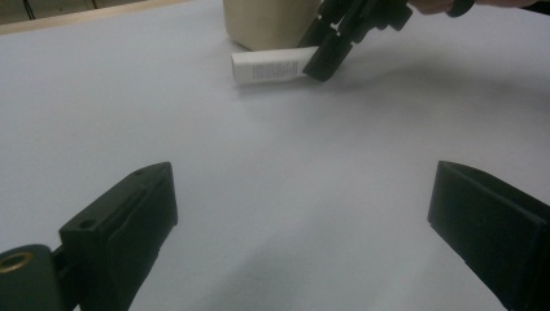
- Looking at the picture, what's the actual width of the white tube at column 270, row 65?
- About 2.6 cm.
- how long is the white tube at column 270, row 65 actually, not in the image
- About 6.1 cm.
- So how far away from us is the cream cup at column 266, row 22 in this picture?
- About 25.5 cm.
